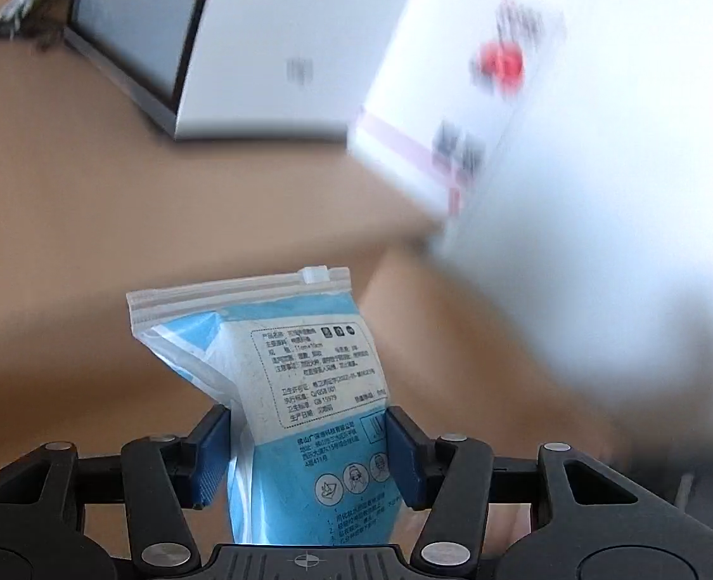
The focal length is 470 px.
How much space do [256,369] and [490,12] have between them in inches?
15.45

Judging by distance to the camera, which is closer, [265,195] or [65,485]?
[65,485]

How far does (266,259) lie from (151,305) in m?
0.17

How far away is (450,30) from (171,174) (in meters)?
0.29

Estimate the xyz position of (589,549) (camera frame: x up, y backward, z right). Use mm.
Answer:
(-38, -58, 36)

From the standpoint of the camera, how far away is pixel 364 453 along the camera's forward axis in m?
0.13

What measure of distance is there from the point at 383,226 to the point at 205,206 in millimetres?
150

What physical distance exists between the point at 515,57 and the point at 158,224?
12.98 inches

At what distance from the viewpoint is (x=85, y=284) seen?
0.668ft

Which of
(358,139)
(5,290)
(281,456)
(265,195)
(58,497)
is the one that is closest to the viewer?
(58,497)

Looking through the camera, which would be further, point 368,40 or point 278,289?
point 368,40

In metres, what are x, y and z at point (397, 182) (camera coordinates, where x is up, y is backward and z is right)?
(0.109, -0.474, 0.042)

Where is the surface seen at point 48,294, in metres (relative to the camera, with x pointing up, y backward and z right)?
(-0.001, -0.188, -0.143)

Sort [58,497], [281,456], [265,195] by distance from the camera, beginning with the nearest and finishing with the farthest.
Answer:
[58,497], [281,456], [265,195]

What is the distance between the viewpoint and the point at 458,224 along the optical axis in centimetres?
45.7

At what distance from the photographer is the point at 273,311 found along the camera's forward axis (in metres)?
0.14

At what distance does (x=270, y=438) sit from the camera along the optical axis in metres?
0.12

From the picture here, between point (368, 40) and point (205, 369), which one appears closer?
point (205, 369)

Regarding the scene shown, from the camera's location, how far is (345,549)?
0.06 m

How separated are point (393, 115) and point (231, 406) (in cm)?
40.1

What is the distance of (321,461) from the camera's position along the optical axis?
0.410ft

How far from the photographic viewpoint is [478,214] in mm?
445

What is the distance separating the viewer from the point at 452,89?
0.42 meters
